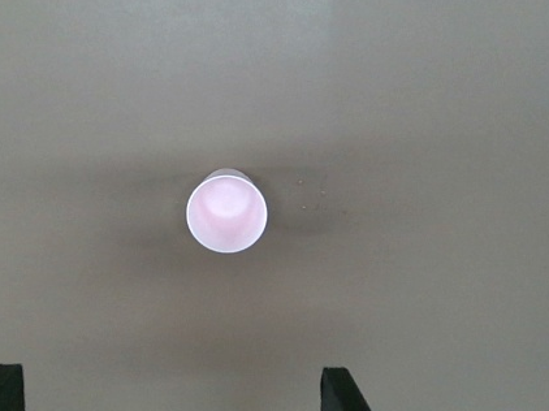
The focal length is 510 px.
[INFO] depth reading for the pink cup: 53 centimeters.
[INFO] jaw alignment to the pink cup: Right 3 centimeters and up 1 centimeter.
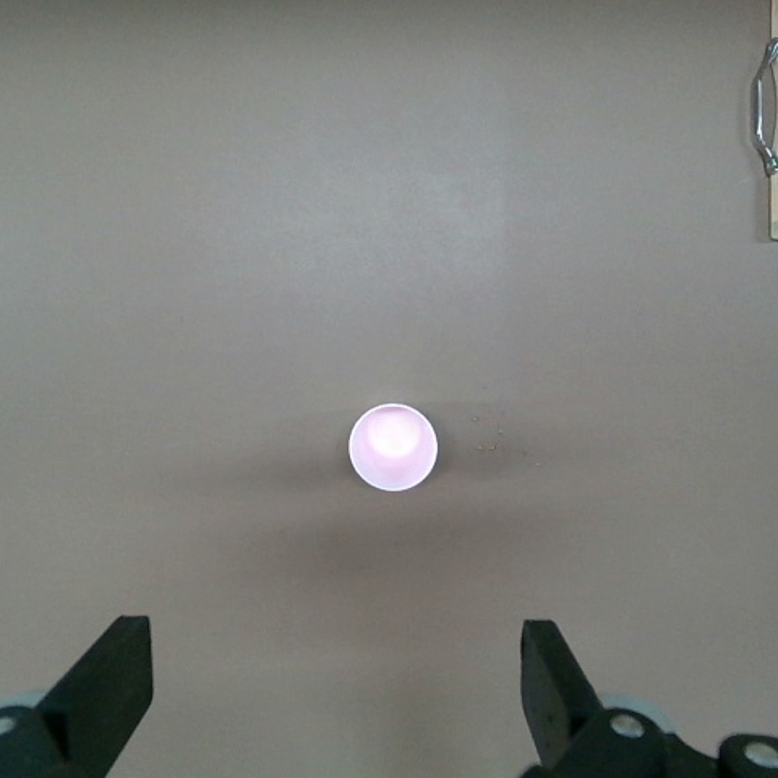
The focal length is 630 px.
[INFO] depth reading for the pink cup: 60 centimeters.
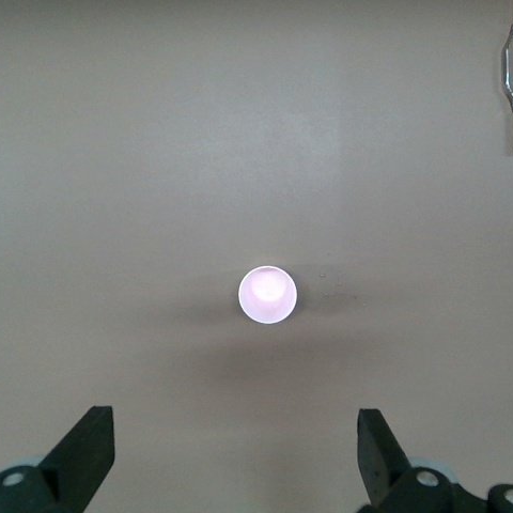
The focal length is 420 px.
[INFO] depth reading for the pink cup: 60 centimeters.
